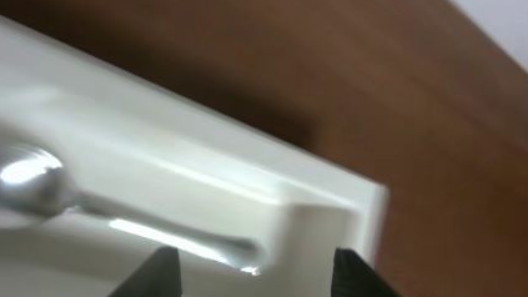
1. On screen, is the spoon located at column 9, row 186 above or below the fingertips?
The spoon located at column 9, row 186 appears above the fingertips in the frame.
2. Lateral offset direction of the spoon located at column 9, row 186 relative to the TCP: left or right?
Pretty sure it's left.
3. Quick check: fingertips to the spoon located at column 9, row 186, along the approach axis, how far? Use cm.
10.0 centimeters more.
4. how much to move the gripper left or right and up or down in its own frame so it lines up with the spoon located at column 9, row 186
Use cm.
Move 12.4 centimeters to the left and 4.6 centimeters down.
